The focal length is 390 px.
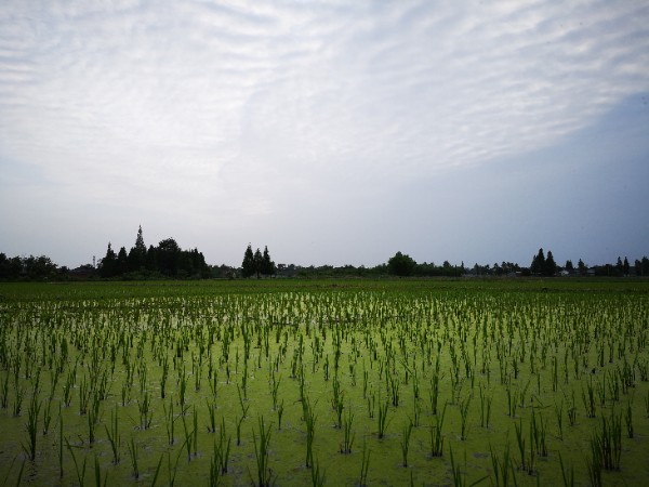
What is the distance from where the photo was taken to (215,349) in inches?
232

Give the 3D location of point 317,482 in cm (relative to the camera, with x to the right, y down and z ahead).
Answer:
(-4, 132, 217)

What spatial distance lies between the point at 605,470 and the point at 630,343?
4891 millimetres

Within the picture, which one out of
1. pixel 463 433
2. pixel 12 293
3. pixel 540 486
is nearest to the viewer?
pixel 540 486

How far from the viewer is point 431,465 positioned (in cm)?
241

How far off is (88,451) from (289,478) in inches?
53.9

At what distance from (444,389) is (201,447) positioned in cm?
242

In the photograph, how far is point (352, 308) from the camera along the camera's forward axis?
11.9 meters

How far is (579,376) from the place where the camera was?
14.4 ft

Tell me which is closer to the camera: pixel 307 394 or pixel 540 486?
pixel 540 486

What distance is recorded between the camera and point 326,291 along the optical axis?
20.9 metres

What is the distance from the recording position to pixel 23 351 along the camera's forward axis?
5520 mm

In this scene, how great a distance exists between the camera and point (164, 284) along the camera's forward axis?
33.3 m

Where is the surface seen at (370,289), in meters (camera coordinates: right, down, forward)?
(2.66, 2.66, 22.59)

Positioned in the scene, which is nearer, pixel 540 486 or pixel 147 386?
pixel 540 486

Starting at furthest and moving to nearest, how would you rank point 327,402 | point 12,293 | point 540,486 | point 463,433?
1. point 12,293
2. point 327,402
3. point 463,433
4. point 540,486

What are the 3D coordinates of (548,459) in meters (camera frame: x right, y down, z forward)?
(1.42, 1.36, 2.47)

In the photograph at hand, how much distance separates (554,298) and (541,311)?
5507mm

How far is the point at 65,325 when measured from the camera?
7504 mm

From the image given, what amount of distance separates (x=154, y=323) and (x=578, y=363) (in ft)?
24.7

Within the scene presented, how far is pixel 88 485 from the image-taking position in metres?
2.18

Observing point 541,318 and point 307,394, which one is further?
point 541,318

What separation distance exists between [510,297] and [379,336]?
1113 cm
